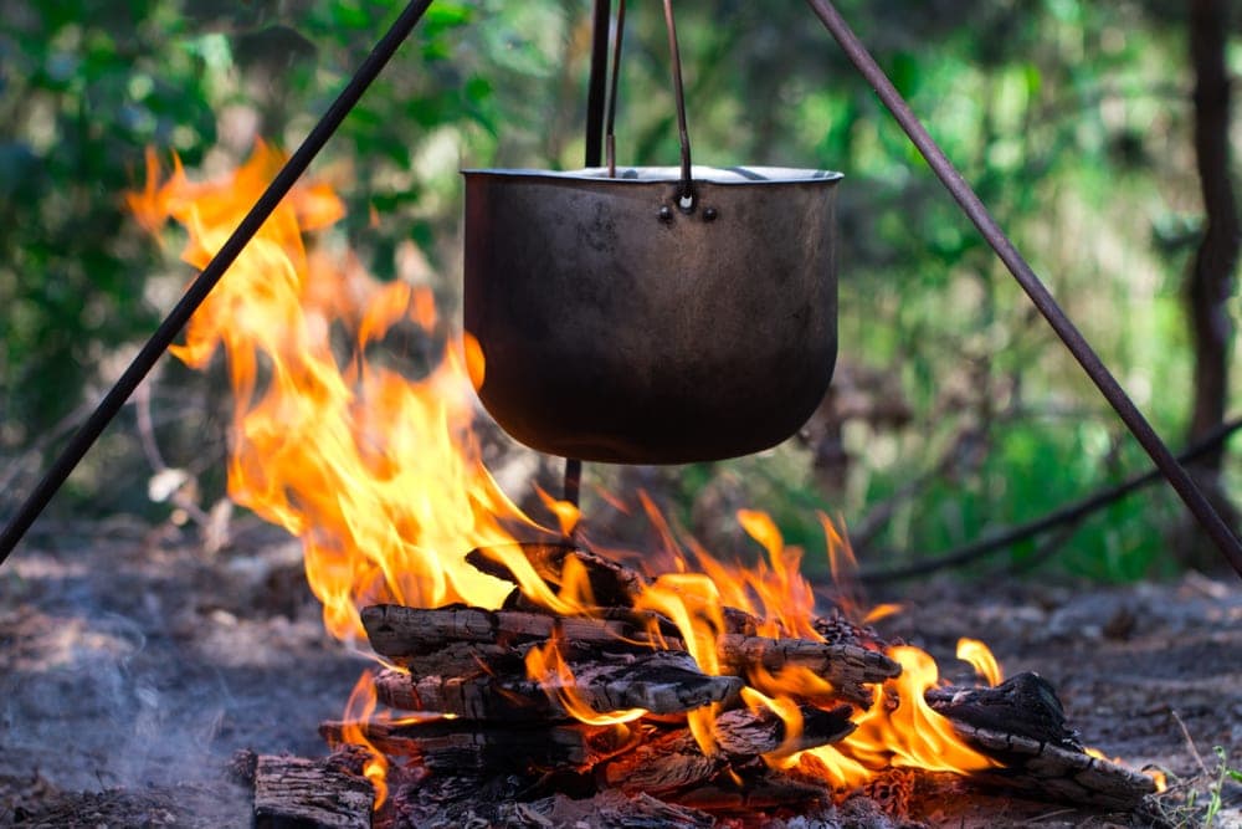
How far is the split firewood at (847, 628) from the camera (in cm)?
256.2
